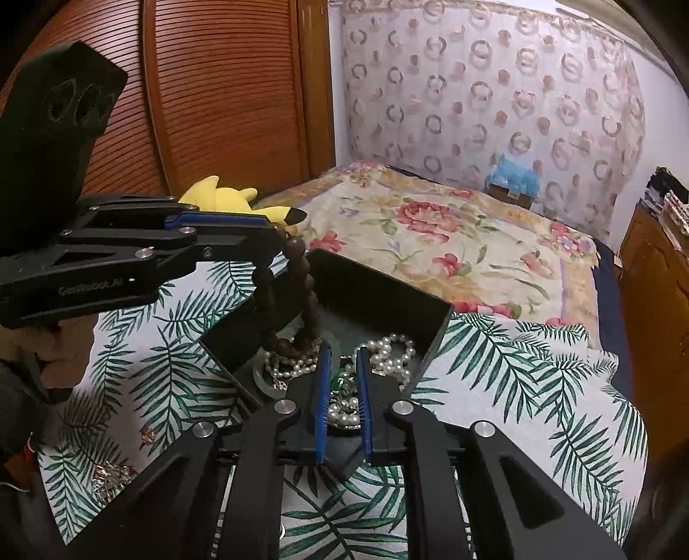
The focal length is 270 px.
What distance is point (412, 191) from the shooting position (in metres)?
1.149

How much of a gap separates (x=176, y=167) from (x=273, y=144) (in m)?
0.477

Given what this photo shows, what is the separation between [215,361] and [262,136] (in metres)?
1.125

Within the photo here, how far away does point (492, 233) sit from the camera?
0.874 metres

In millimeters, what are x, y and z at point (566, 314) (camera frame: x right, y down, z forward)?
(640, 67, 557)

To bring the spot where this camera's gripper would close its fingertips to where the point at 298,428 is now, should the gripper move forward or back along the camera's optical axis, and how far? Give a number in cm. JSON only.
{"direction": "back", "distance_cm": 5.8}

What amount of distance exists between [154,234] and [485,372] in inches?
9.24

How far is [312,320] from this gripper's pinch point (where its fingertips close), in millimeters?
52

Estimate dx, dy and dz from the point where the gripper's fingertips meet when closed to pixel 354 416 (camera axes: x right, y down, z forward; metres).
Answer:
(0.006, 0.044, 0.028)

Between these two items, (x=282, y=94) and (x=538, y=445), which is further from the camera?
(x=282, y=94)

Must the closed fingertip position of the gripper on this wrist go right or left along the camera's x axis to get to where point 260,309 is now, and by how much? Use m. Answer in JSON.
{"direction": "left", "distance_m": 0.052}

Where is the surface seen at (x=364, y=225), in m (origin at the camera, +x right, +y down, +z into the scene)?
(0.074, -0.232, 0.918)

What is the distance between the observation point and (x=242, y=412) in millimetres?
177

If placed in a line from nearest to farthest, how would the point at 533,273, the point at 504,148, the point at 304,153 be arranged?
the point at 533,273
the point at 304,153
the point at 504,148

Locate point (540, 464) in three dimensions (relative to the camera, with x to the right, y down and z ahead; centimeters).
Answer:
(14.3, 12.6, 12.0)

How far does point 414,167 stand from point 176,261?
209.4 cm

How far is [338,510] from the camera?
4.89 inches

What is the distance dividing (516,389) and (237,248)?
8.66 inches

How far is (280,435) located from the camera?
0.067 meters

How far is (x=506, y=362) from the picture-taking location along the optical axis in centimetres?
19.0

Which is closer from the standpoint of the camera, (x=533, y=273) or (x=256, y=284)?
(x=256, y=284)

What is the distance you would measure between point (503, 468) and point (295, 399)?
2.71 inches

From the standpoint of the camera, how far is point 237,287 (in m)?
0.284

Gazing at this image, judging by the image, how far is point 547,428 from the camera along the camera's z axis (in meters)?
0.140

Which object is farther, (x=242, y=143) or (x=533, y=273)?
(x=242, y=143)

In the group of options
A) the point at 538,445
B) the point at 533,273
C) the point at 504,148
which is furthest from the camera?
the point at 504,148

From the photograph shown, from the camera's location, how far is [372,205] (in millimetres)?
1049
